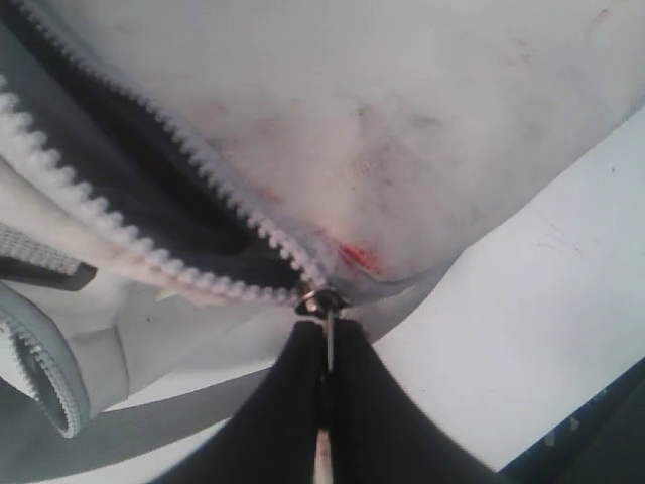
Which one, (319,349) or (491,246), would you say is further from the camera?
(491,246)

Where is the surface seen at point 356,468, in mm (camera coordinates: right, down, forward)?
(5, 33, 67)

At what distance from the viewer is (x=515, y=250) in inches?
15.46

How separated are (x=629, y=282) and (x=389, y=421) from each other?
46.5cm

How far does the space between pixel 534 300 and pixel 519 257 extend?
0.04 metres

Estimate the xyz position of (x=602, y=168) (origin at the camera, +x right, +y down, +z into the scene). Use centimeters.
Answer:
(24.0, -4.3, 42.9)

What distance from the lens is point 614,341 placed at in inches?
17.74

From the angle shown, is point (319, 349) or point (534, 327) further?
point (534, 327)

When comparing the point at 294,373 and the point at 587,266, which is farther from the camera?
the point at 587,266

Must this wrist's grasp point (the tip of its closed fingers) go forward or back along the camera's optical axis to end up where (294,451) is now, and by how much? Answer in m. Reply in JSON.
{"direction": "back", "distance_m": 0.053}

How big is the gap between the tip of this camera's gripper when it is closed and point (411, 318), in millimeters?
246

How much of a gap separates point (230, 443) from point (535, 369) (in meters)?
0.40

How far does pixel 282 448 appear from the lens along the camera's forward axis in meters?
0.07

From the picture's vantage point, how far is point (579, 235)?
0.42 metres

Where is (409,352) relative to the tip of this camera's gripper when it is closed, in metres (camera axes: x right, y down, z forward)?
(0.061, 0.063, 0.235)

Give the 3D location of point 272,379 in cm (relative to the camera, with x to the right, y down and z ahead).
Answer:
(-0.8, 2.8, 8.6)

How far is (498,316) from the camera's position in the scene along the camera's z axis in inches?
15.32

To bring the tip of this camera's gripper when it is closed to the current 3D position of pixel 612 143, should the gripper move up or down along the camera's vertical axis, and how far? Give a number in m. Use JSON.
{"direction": "up", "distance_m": 0.097}

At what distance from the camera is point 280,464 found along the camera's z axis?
0.205ft

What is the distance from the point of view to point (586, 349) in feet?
1.43

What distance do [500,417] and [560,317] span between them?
0.10m

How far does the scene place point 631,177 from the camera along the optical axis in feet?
1.46

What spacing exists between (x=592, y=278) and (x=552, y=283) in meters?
0.05

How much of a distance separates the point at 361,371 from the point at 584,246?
39.9 centimetres

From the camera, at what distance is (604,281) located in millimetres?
439
